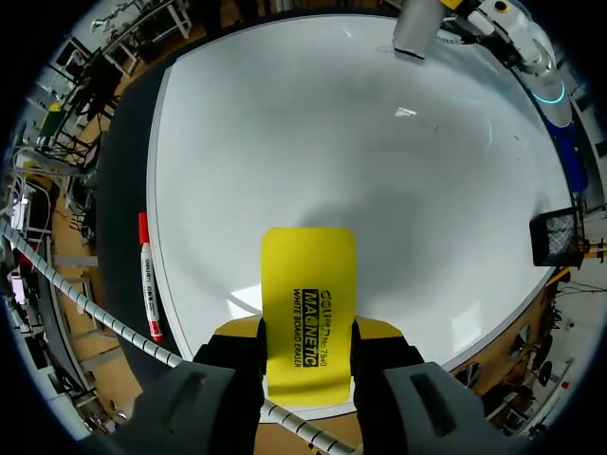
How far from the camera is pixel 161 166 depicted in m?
0.181

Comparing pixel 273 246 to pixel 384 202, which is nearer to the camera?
pixel 273 246

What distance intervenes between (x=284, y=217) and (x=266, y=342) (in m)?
0.103

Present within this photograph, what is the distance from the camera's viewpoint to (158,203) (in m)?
0.177

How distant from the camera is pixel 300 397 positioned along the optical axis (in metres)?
0.089

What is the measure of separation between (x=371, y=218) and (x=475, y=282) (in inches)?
5.61

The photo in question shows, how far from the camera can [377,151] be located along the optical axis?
171mm

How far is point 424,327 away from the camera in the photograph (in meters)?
0.153

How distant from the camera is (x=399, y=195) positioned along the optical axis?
6.54 inches

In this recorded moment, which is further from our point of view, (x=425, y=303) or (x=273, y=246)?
(x=425, y=303)

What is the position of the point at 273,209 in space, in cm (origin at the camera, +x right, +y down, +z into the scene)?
(-3.0, -1.9, 17.0)

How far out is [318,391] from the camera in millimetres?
90

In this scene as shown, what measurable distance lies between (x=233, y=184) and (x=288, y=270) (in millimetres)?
114

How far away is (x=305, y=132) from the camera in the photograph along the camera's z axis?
17.6 cm

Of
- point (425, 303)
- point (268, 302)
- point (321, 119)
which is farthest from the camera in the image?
point (321, 119)

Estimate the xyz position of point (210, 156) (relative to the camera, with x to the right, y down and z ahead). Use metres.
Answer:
(-0.102, -0.078, 0.178)

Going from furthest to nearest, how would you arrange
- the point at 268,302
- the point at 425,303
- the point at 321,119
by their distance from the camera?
the point at 321,119
the point at 425,303
the point at 268,302

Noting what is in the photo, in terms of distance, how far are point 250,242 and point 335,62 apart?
0.243 m

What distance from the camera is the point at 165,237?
172 mm

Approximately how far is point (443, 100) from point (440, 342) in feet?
0.956

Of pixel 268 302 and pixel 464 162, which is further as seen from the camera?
pixel 464 162

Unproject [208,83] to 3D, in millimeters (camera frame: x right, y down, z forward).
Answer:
(-138, -203, 192)

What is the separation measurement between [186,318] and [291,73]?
301 mm
